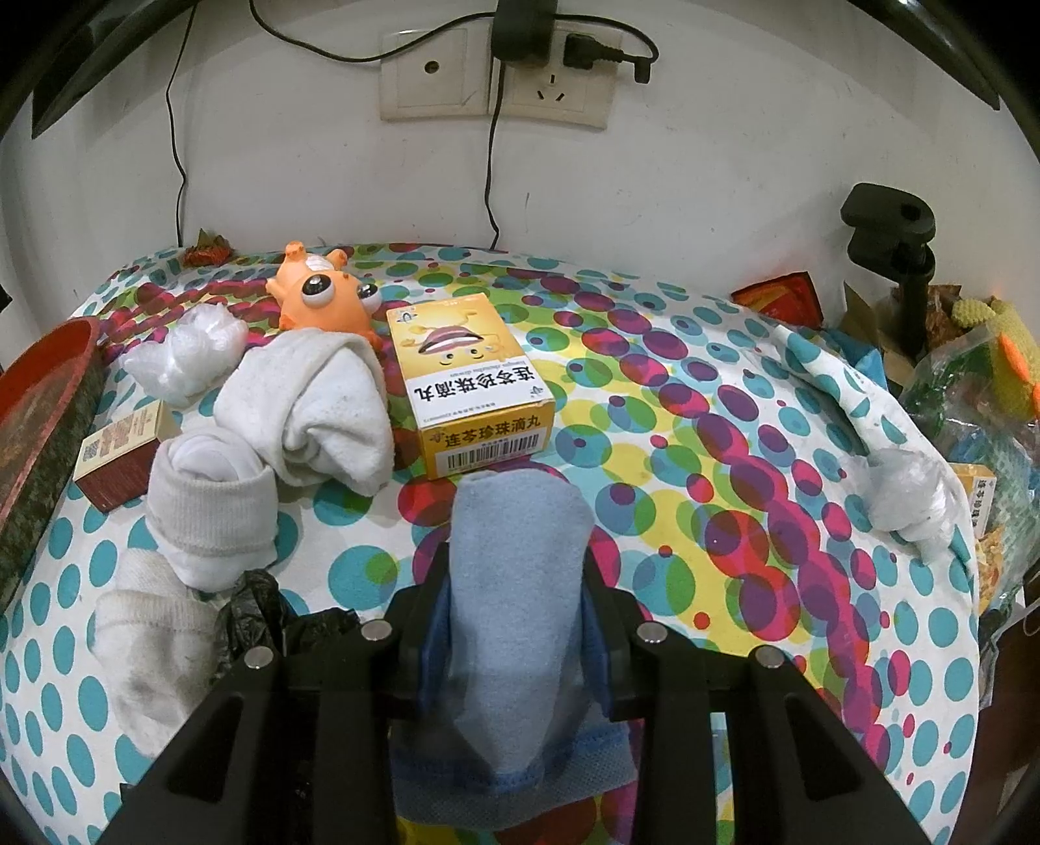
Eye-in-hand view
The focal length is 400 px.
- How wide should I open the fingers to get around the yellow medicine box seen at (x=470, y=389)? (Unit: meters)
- 0.050 meters
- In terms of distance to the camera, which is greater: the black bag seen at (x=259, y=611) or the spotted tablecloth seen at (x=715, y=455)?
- the spotted tablecloth
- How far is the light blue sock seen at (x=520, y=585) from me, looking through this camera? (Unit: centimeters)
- 9.0 centimeters
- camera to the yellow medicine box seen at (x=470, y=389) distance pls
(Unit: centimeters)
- 14.4 centimeters
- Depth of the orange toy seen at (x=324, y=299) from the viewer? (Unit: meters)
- 0.167 meters
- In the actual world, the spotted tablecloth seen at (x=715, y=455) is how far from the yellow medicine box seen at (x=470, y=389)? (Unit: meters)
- 0.117 meters
